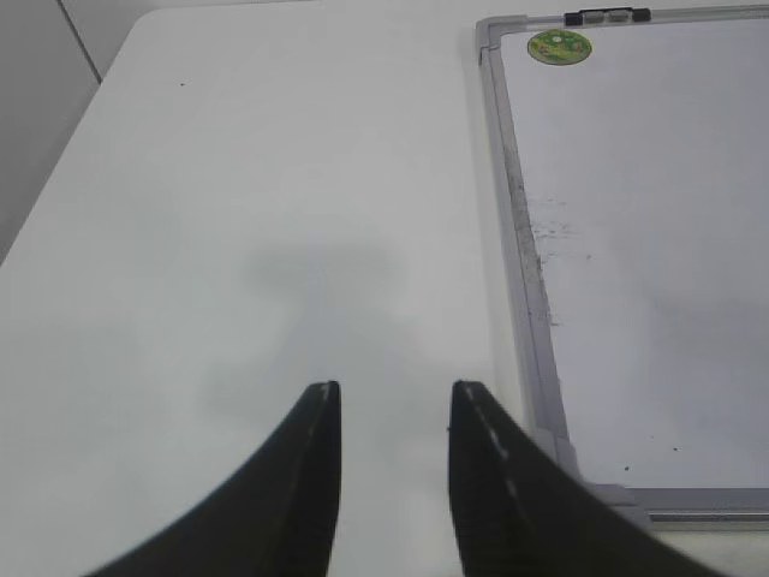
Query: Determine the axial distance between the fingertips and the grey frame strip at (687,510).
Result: Estimated 12.7 cm.
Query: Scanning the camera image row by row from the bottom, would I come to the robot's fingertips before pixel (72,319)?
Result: Yes.
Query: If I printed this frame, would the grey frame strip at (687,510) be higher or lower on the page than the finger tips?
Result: The grey frame strip at (687,510) is lower in the frame.
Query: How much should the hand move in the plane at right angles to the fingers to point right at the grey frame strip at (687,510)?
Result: 14.2 cm right and 13.4 cm down, roughly.
